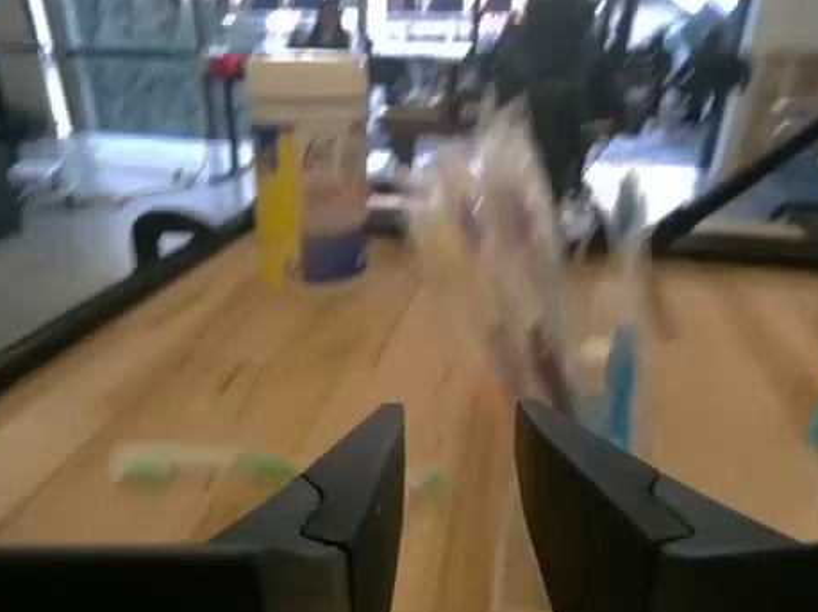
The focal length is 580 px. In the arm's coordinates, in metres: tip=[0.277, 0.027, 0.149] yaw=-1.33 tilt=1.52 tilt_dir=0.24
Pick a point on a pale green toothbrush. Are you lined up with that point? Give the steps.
Pale green toothbrush: at (149, 466)
Going straight down, the gripper lands: below the image
Offset right in the image ≈ -0.160 m
Offset up in the image ≈ 0.187 m
Image right, in the arm's axes = (cos(yaw), sin(yaw)) = (cos(-1.33), sin(-1.33)) = (0.238, -0.971)
Image up, in the arm's axes = (-sin(yaw), cos(yaw)) = (0.971, 0.238)
Move = offset right × image right + offset up × image up = -0.160 × (0.238, -0.971) + 0.187 × (0.971, 0.238) = (0.143, 0.200) m
Target = tip + move = (0.277, 0.027) + (0.143, 0.200) = (0.420, 0.227) m
Distance to move = √(0.143² + 0.200²) = 0.246 m
Lined up (within 0.02 m)? 0.246 ≥ 0.02, so no
